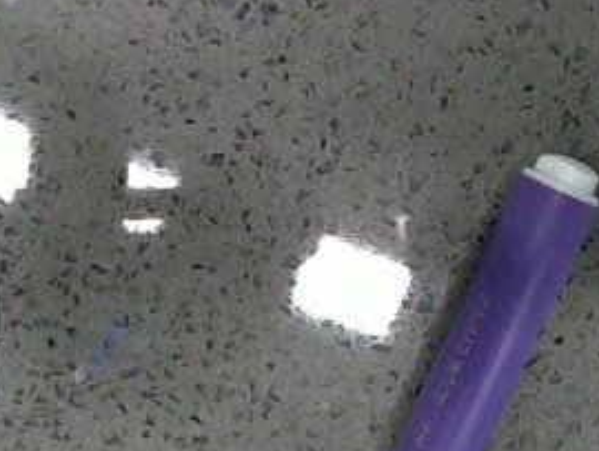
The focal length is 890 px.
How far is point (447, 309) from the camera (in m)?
0.169
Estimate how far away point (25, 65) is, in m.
0.160
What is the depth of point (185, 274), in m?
0.164
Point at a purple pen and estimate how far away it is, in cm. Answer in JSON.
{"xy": [549, 214], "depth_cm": 15.7}
